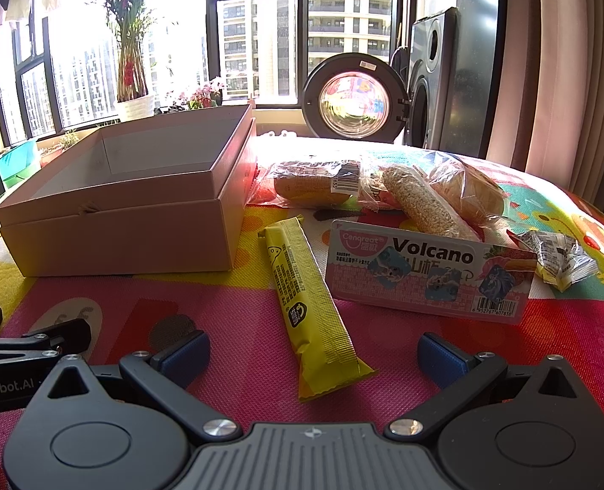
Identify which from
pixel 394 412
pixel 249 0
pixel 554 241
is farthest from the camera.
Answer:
pixel 249 0

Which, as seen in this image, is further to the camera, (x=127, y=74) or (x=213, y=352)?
(x=127, y=74)

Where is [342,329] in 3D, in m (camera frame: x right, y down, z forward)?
(0.018, 0.038, 0.137)

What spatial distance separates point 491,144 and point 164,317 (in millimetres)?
662

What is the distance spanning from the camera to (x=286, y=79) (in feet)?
7.090

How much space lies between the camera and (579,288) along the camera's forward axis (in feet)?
0.567

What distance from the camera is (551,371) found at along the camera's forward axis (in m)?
0.064

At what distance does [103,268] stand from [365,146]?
1.074 ft

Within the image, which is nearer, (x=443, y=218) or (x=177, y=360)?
(x=177, y=360)

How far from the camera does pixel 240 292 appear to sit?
0.187m

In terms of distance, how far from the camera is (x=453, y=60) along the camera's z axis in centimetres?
70.6

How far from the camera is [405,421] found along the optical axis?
0.056 m

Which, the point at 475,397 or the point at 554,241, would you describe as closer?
the point at 475,397

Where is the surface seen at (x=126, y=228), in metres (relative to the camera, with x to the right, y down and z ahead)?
(-0.109, -0.012, 0.176)

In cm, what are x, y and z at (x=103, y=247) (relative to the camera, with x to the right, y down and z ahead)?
(-13.3, 0.1, 18.4)

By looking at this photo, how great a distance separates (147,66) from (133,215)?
2507mm

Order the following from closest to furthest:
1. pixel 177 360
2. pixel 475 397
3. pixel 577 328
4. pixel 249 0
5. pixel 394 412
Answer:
pixel 475 397 → pixel 177 360 → pixel 394 412 → pixel 577 328 → pixel 249 0

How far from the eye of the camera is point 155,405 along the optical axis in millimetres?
64

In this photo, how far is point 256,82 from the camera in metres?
2.200

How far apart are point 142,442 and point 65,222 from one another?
18.4 cm

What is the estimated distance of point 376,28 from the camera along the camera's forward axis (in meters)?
1.833

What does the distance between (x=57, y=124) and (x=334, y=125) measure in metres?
3.049

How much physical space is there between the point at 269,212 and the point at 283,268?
0.307 ft
